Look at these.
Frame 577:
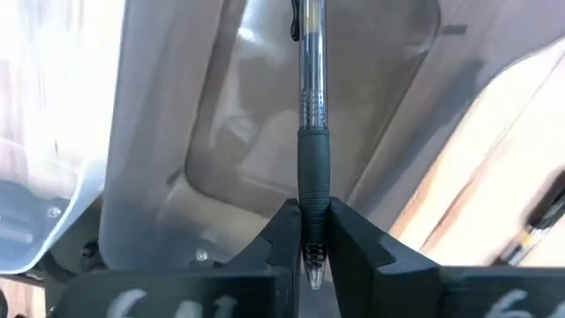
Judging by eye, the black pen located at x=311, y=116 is 10.1 centimetres from the camera.
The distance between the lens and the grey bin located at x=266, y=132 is 19.8 centimetres.
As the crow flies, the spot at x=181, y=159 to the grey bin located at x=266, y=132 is 6.6 centimetres.
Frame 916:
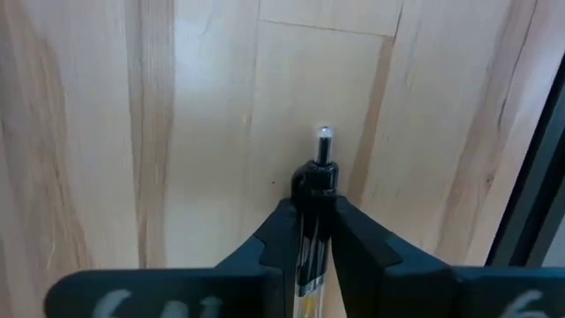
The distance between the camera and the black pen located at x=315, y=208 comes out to 9.5 centimetres.
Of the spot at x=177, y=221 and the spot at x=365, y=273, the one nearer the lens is the spot at x=365, y=273.
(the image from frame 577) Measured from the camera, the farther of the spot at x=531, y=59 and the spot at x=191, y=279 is the spot at x=531, y=59.
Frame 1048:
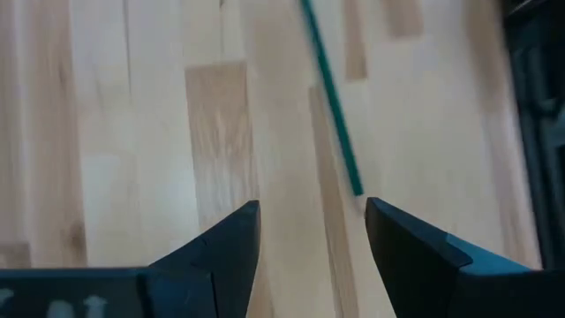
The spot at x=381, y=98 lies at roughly 20.7 centimetres from the camera.
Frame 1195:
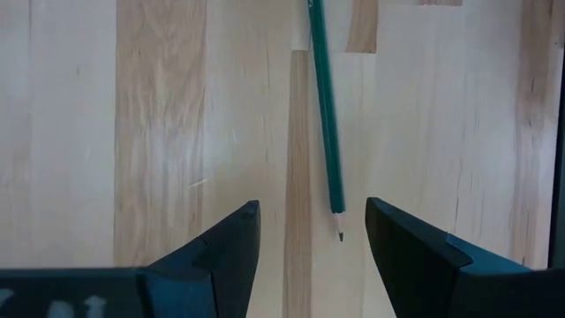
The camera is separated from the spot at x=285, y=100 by 14.7 centimetres.
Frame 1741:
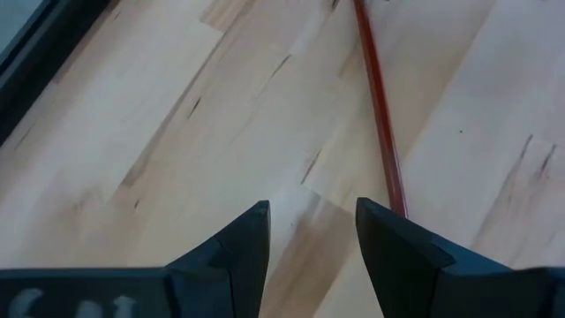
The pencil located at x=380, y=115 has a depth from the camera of 14.8 centimetres.
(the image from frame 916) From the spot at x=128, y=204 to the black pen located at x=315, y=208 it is 7.1 centimetres.
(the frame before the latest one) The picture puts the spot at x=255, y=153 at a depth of 14.8 centimetres.
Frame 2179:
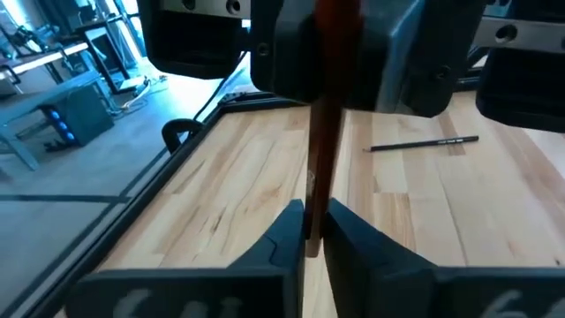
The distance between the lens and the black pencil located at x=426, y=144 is 46.0 centimetres.
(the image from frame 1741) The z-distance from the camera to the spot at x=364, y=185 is 14.3 centimetres.
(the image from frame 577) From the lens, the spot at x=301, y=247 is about 8.6 centimetres away.
